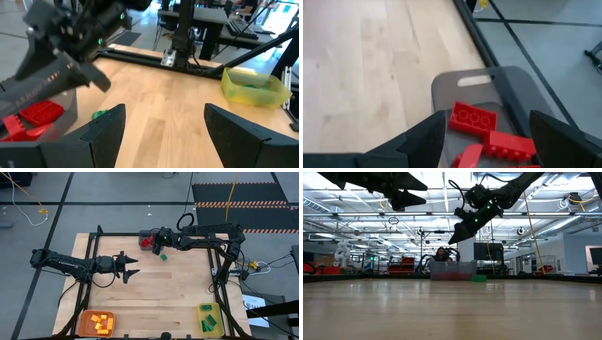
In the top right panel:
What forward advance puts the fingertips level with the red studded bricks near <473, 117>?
11.7 centimeters or so.
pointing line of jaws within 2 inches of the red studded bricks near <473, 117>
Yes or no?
No.
